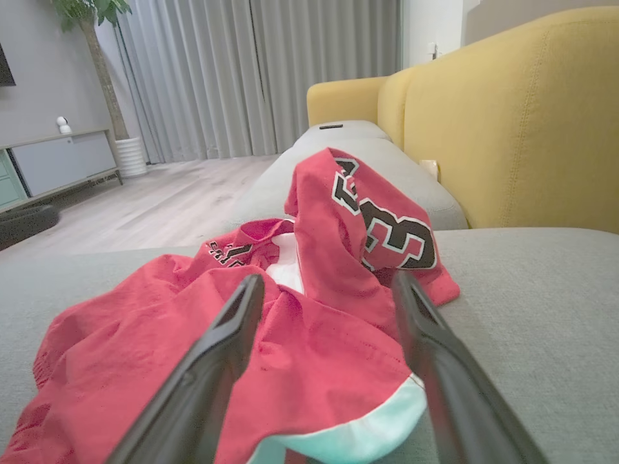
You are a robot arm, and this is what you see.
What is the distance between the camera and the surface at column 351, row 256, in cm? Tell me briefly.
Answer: About 20.2 centimetres.
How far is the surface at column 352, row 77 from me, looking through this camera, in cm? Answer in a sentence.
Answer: I'd estimate 361.7 centimetres.
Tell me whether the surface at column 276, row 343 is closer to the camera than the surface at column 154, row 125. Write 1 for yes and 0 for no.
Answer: 1
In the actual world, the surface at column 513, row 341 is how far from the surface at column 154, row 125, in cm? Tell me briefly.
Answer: Roughly 447.0 centimetres.
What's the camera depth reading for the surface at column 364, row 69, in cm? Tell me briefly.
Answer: About 357.4 centimetres.
